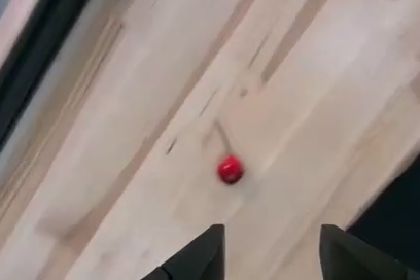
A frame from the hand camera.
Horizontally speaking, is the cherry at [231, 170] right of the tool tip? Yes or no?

no

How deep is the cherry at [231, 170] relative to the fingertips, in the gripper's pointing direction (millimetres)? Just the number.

157

